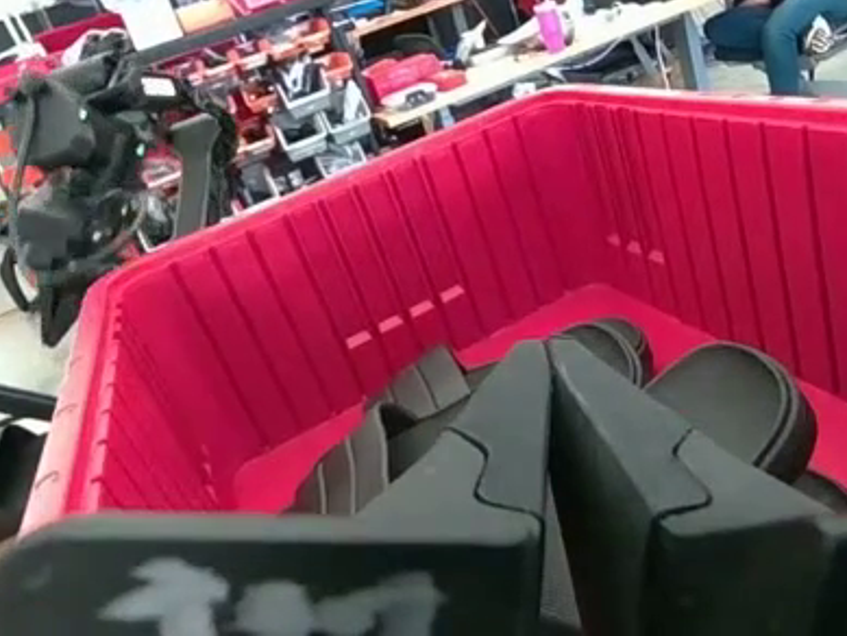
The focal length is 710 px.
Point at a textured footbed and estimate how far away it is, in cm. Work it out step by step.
Pixel: (728, 388)
Edge pixels: (685, 357), (811, 450)
Size in the image = √((811 - 685)² + (450 - 357)²) = 157 px
Physical size ≈ 6.8 cm
Depth = focal length × physical size / size in the image = 710 × 6.8 / 157 = 30.8 cm
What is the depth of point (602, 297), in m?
0.656
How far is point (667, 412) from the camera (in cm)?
7.8
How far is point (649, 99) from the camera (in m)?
0.511
